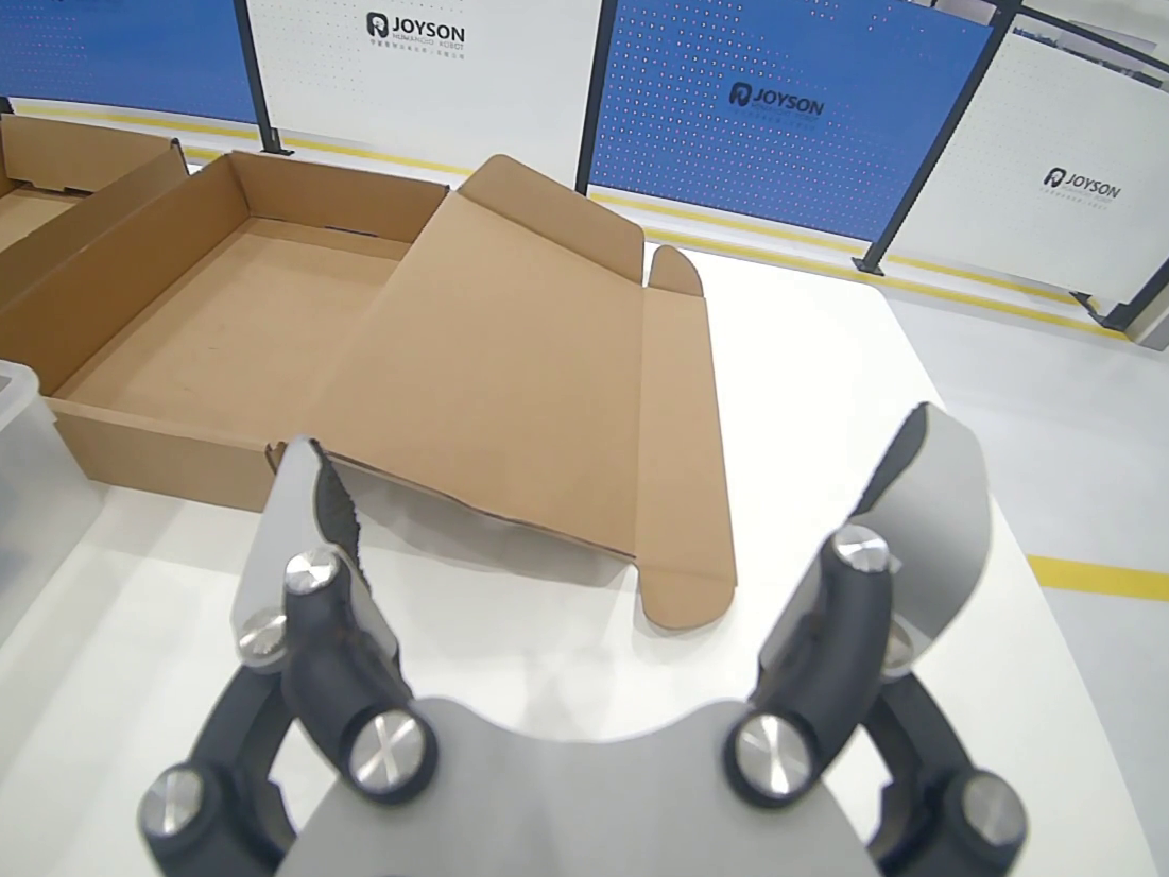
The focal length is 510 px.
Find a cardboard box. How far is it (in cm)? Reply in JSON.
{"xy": [479, 345], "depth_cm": 35.3}
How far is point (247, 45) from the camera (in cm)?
204.0
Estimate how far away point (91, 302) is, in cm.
34.0
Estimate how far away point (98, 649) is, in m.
0.231
